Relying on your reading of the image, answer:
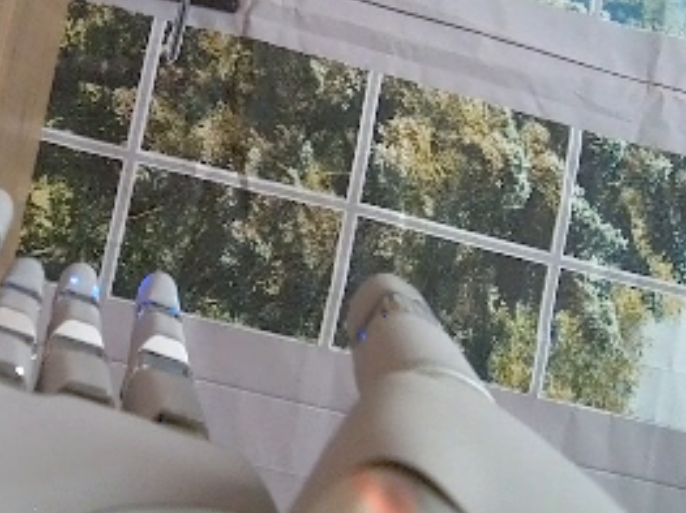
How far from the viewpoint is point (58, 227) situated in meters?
0.451

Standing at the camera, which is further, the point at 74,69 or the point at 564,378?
the point at 564,378

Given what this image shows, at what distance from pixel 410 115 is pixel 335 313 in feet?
0.589

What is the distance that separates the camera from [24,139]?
1.265 ft

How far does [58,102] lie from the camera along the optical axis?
0.457 m

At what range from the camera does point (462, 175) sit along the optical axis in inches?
22.80

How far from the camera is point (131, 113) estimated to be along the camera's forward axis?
47.7cm

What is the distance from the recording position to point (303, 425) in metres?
0.518

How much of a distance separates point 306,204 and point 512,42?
0.792 feet

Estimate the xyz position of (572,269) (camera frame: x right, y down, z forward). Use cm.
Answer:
(19.7, 1.1, 61.6)

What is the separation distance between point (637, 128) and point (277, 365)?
1.308ft

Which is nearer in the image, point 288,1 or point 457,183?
point 288,1

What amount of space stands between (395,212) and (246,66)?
0.588 feet

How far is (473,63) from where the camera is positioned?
58.7 centimetres

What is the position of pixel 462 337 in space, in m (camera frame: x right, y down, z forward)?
(0.099, 0.067, 0.574)

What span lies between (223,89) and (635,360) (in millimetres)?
444

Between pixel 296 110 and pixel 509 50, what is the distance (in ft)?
0.689

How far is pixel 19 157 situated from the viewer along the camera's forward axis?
37.3 centimetres

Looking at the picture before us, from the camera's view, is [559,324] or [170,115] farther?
[559,324]

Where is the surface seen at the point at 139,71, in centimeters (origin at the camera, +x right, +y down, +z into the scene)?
(-17.6, -15.1, 48.1)

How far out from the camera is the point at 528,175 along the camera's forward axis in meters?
0.603

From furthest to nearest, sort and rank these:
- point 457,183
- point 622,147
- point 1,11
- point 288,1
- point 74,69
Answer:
1. point 622,147
2. point 457,183
3. point 288,1
4. point 74,69
5. point 1,11

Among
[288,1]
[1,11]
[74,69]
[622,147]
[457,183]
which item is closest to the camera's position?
[1,11]
